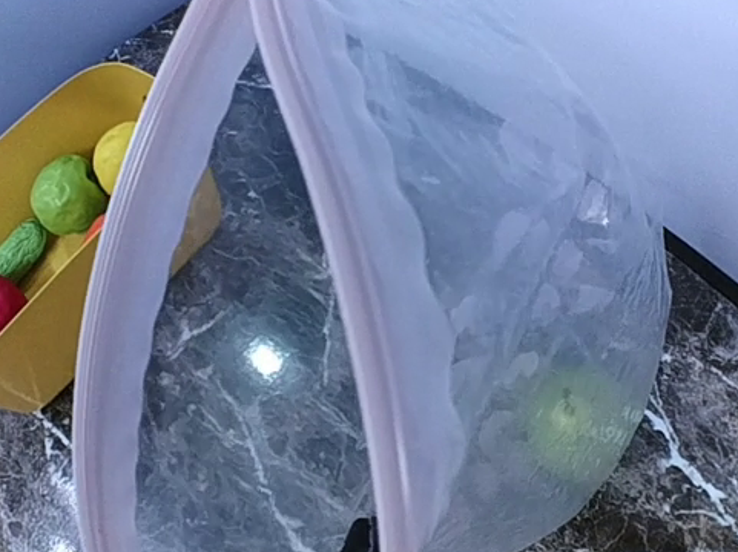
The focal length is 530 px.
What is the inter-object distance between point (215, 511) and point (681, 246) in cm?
44.2

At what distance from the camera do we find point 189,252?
45.1 centimetres

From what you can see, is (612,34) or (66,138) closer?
(612,34)

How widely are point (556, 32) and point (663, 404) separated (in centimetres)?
30.6

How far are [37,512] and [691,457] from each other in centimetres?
52.1

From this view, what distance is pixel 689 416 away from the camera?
13.17 inches

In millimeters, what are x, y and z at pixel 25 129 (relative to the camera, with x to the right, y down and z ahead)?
(-333, -140, 420)

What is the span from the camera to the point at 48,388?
0.374 meters

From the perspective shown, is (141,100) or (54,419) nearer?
(54,419)

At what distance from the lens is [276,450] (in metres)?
0.365

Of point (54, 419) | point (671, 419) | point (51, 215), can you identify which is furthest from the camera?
point (51, 215)

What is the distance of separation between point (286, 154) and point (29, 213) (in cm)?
27.8

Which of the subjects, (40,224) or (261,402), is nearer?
(261,402)

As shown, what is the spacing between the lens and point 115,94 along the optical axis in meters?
0.453

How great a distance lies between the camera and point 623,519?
30.9 centimetres

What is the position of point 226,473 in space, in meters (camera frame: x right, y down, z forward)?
(-0.105, 0.145, 0.359)

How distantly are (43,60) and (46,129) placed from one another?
0.284 meters

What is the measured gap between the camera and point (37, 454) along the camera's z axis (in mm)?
378

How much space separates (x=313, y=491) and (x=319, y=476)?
0.039 ft

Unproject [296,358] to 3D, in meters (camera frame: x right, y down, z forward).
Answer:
(-0.055, 0.063, 0.398)

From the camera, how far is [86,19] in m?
0.628

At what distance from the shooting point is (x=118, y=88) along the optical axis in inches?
17.61

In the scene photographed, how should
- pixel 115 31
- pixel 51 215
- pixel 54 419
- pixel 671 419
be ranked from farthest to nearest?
pixel 115 31 → pixel 51 215 → pixel 54 419 → pixel 671 419
